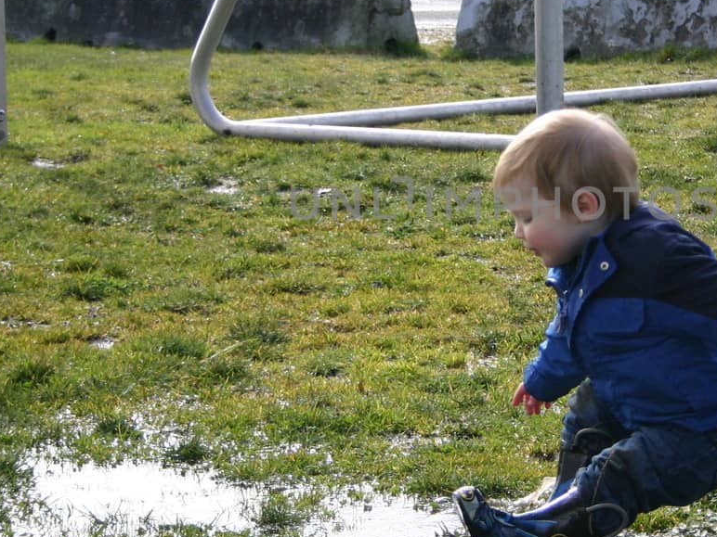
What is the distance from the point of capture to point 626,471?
2.73m

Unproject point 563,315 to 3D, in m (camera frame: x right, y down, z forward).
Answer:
(0.37, 0.09, 2.93)

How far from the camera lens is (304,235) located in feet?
18.1

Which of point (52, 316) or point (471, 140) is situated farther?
point (471, 140)

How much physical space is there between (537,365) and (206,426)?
0.82 meters

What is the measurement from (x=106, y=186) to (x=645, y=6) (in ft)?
20.0

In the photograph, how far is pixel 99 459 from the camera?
10.8 feet

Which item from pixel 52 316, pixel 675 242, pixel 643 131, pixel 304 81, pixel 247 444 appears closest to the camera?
pixel 675 242

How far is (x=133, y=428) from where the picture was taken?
3.49 metres

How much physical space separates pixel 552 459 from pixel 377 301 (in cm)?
139

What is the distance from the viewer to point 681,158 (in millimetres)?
6601

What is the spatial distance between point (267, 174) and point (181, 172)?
0.36 meters

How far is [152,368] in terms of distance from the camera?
3916 mm

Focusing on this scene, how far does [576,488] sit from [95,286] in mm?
2352

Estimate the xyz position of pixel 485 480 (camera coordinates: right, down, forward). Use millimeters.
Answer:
(242, 405, 3077)

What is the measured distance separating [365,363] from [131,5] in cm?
977

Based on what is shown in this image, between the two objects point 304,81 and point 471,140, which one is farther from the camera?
point 304,81

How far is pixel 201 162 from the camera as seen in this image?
6.83 m

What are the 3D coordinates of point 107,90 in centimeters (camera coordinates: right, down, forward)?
(-148, -106, 965)

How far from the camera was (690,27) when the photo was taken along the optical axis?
36.8ft

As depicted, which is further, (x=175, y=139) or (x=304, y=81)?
(x=304, y=81)

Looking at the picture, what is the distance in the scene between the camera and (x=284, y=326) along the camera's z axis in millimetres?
4322

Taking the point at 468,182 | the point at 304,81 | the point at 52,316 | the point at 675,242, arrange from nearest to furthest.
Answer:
the point at 675,242, the point at 52,316, the point at 468,182, the point at 304,81
